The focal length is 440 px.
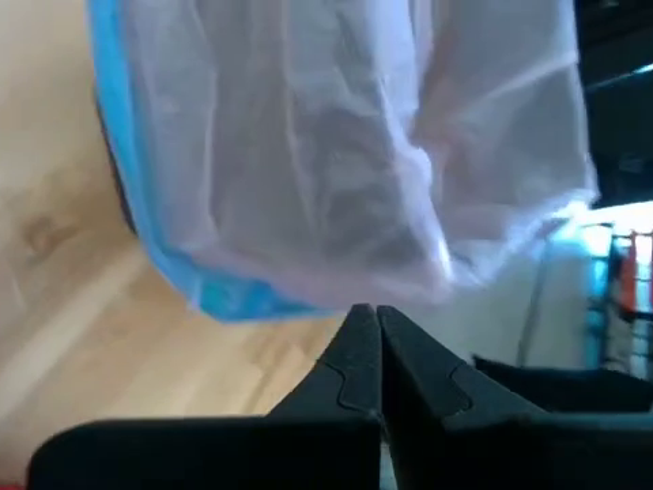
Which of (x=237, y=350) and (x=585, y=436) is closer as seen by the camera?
(x=585, y=436)

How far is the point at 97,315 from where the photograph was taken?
0.906 feet

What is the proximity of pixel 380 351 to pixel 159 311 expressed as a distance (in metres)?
0.259

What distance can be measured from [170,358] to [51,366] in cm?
7.3

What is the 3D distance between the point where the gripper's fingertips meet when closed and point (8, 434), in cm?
24.1

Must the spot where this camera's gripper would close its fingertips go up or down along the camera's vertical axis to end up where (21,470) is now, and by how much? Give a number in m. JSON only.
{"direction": "down", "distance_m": 0.103}

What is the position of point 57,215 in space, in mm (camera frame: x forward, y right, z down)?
(265, -160, -17)

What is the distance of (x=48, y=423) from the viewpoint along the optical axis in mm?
253

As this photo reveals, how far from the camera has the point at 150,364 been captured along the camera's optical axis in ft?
0.977

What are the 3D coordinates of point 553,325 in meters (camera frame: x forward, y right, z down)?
(2.813, 1.477, 0.528)

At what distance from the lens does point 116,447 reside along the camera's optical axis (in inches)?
1.35

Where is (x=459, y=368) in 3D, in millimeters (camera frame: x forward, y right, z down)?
(70, 21, 20)

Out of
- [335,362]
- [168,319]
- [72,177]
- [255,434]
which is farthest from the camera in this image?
[168,319]

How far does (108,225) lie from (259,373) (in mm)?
164

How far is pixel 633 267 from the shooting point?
3161mm

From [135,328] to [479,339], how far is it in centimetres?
203.6

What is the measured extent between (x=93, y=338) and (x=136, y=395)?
4.8 centimetres

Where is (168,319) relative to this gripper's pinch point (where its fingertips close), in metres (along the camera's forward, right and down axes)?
(0.200, -0.124, 0.032)

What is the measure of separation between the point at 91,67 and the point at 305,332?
26.1 cm

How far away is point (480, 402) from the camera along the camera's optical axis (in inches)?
2.32

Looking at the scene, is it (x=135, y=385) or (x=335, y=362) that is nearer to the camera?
(x=335, y=362)

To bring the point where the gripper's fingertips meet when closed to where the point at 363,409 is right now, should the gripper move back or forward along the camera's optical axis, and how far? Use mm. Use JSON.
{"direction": "back", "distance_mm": 51}

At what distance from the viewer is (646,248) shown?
314.4 cm

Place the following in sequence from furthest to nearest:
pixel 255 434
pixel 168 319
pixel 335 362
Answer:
1. pixel 168 319
2. pixel 335 362
3. pixel 255 434

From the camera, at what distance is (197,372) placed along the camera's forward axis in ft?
1.059

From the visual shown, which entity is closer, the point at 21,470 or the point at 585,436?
the point at 585,436

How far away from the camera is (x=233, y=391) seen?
34.3 centimetres
